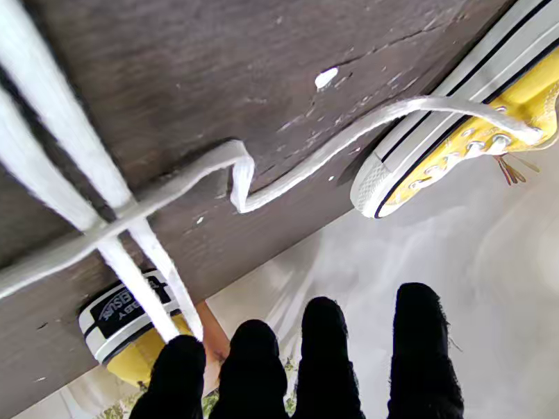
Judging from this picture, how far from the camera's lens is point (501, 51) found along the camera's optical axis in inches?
8.49

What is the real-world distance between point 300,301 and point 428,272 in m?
0.220

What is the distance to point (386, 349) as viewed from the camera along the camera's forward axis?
548 mm

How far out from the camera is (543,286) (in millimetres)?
636

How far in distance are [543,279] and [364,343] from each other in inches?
13.95

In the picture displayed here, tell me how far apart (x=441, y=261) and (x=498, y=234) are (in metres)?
0.133

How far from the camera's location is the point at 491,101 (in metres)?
0.231

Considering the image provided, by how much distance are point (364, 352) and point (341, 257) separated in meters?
0.144

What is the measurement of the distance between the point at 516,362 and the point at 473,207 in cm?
26.2

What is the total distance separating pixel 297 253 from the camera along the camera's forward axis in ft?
1.886

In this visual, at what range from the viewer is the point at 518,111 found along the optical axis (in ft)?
0.765

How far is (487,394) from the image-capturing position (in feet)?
1.756

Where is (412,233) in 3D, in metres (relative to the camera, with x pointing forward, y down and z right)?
(0.627, 0.041, 0.223)

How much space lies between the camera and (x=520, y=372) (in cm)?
55.9

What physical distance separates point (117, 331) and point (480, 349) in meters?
0.554

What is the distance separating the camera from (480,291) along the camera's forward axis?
608 mm

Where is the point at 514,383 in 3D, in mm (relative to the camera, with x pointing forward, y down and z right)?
(549, 263, 356)

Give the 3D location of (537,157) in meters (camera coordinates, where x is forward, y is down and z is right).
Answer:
(0.731, -0.101, 0.505)
